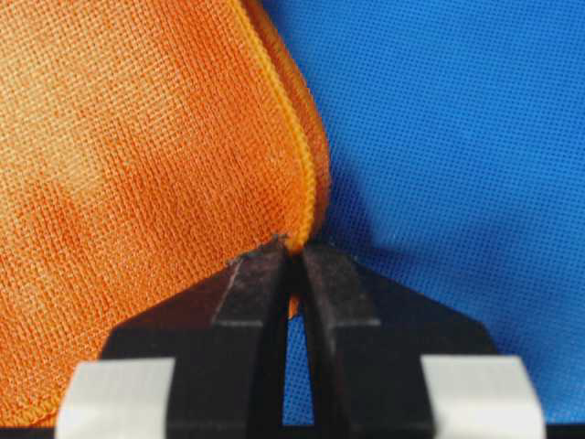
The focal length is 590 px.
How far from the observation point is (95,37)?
0.178 m

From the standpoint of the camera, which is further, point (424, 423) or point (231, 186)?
point (231, 186)

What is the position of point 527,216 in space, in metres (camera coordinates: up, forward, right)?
(0.003, 0.166, 0.067)

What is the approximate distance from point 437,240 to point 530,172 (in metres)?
0.033

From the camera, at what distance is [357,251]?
0.170m

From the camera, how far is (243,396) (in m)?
0.078

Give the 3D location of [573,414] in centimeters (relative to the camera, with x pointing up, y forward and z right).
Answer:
(-4.9, 15.7, 7.5)

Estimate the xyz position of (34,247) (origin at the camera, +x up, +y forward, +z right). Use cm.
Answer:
(-0.6, 17.5, -7.5)

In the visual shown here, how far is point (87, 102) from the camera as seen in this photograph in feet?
0.582

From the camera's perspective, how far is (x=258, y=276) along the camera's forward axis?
0.387 feet

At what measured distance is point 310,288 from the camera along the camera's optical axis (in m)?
0.119

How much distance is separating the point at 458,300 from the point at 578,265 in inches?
1.31

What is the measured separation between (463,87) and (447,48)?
1.3 cm

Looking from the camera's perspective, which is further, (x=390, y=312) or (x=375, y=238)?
(x=375, y=238)

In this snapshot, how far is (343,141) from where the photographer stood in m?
0.174

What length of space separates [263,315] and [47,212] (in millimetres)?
104

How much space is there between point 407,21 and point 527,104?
0.141ft

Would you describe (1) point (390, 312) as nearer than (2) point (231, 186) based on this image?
Yes

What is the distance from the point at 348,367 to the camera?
0.080 metres

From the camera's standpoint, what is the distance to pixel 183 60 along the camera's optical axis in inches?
6.94

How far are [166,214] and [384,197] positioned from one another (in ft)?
0.207
